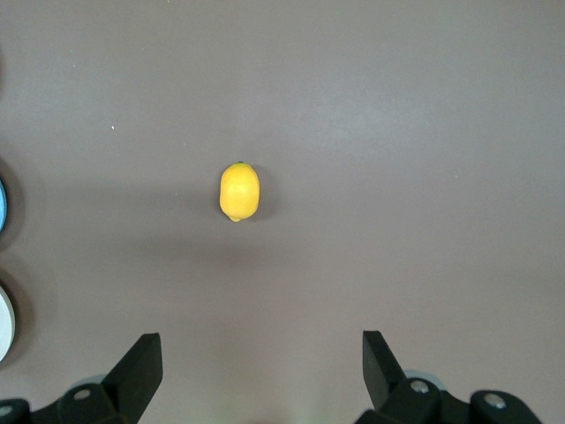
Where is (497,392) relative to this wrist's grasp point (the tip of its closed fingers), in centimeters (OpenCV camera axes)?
(7.3, -0.7, -6.5)

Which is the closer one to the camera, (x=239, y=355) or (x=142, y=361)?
(x=142, y=361)

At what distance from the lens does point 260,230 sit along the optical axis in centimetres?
58.1

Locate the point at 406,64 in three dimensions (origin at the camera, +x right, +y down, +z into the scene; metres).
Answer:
(0.188, -0.230, 0.525)

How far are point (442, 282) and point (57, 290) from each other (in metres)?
0.684

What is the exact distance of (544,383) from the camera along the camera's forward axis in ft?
2.026

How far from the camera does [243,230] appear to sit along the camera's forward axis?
0.582 metres

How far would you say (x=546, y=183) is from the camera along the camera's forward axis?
1.809ft

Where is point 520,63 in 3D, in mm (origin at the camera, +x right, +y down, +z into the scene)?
(362, -231, 520)

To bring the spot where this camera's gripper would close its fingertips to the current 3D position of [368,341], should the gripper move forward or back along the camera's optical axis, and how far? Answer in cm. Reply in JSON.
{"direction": "back", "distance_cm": 2.4}

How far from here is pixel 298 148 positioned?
553 millimetres

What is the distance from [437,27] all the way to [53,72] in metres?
0.606

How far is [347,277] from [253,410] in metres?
0.317

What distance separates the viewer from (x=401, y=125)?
0.542 metres

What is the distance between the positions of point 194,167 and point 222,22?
22.8 cm

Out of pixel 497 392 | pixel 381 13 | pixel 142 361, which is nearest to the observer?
pixel 497 392

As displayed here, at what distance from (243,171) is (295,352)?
34.1 cm

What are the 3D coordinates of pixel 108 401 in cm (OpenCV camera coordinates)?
(-5.3, 5.6, 10.1)

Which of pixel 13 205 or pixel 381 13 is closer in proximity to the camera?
pixel 381 13

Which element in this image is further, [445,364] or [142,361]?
[445,364]

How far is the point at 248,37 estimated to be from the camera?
0.524 m

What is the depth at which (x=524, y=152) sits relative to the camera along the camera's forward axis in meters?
0.543

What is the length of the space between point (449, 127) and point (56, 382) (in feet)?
2.771

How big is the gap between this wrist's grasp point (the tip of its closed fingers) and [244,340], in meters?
0.491

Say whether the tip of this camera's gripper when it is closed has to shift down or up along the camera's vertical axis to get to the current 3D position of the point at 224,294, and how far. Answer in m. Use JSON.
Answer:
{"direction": "down", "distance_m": 0.084}

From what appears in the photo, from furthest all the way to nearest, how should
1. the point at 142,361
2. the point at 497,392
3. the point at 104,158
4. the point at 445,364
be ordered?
the point at 445,364 > the point at 104,158 > the point at 142,361 > the point at 497,392

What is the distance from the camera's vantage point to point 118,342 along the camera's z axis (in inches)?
24.70
